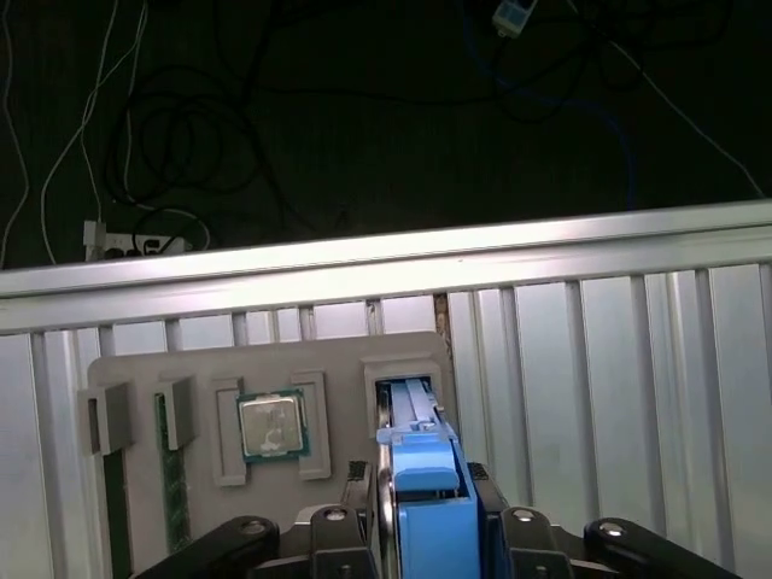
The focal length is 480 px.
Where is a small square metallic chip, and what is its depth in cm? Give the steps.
Location: (272, 421)
Opposite edges: (241, 429), (305, 422)
Size in pixels = √((305 − 241)² + (429 − 422)²) = 64 px
Actual size ≈ 3.5 cm
Depth = focal length × actual size ÷ size in pixels = 480 × 3.5 ÷ 64 = 26.2 cm
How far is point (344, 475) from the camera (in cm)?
27.1
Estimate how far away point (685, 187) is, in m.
1.128
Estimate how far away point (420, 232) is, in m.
0.284
